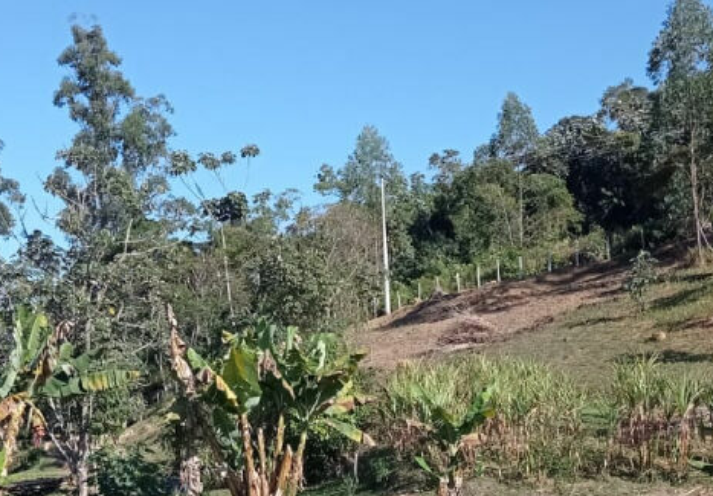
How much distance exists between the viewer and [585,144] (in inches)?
2479

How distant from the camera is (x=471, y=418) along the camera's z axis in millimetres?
19885

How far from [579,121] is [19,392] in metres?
52.7

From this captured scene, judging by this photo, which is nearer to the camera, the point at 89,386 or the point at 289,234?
the point at 89,386

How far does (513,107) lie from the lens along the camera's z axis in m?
72.4

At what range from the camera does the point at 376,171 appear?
67.3 meters

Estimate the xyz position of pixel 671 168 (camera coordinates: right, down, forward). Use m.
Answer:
(12.34, -3.05, 45.27)

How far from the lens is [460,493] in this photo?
20269 mm

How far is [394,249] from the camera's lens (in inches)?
2282

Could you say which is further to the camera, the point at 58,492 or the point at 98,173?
the point at 98,173

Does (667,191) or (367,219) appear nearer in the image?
(667,191)

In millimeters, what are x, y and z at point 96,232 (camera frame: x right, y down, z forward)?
(-6629, -359, 29330)

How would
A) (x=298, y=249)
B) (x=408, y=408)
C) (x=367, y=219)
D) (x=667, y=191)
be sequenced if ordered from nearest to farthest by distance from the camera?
(x=408, y=408) < (x=298, y=249) < (x=667, y=191) < (x=367, y=219)

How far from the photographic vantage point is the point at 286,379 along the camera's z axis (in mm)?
19777

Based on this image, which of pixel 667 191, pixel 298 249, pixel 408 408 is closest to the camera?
pixel 408 408

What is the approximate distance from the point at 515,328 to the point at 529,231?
751 inches

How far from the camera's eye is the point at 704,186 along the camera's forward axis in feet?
139

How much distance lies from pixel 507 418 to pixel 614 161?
38808mm

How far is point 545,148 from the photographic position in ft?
213

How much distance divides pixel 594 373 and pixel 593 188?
33208 millimetres

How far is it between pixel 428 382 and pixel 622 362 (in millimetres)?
7010

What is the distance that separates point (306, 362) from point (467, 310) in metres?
26.6

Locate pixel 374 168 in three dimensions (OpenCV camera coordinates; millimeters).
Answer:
(1075, -4561, 67599)
